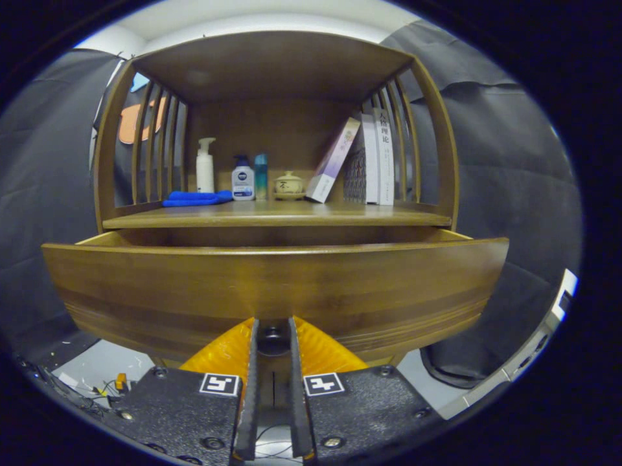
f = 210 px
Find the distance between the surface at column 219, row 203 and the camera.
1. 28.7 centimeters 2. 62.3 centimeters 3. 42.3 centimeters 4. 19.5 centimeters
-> 3
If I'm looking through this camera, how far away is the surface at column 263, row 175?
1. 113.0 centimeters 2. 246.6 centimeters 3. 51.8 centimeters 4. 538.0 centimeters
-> 3
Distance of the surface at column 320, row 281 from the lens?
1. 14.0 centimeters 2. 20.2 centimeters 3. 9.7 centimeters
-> 1
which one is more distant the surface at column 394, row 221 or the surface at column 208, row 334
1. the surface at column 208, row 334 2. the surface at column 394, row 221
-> 2
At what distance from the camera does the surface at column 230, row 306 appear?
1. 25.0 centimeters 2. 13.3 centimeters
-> 2
